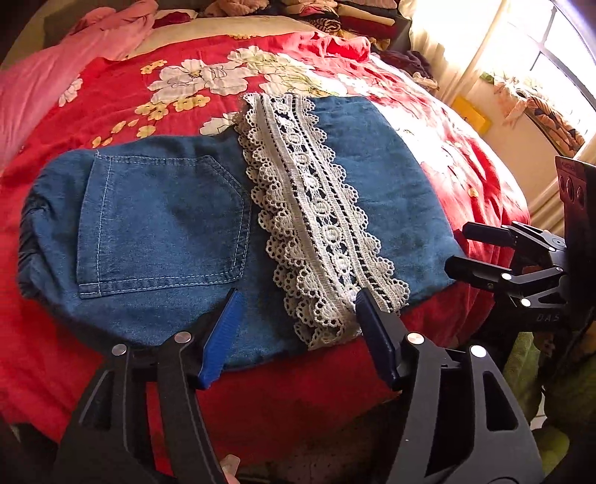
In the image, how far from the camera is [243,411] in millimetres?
105

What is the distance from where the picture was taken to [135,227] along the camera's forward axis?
11.0 centimetres

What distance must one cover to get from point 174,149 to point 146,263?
96 millimetres

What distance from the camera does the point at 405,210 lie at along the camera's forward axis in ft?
0.574

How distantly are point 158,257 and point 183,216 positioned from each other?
3.6 cm

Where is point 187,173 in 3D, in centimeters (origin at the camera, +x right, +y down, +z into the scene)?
(-8.1, -4.7, 15.0)

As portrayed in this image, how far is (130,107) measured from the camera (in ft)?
0.665

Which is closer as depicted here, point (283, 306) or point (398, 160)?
point (283, 306)

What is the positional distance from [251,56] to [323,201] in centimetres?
38.0

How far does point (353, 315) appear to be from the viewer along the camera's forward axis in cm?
11.3

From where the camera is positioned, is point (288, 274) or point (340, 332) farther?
point (288, 274)

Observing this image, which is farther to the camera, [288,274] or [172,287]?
[288,274]

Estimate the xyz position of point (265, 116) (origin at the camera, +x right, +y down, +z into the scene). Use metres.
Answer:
(-0.026, -0.098, 0.165)

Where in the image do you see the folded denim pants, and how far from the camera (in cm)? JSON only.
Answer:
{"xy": [160, 231], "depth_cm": 12.1}

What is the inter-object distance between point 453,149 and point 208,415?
1.422 feet

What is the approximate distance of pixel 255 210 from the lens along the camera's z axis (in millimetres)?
150

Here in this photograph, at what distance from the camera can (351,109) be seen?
0.211 meters

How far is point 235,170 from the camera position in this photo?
158 mm
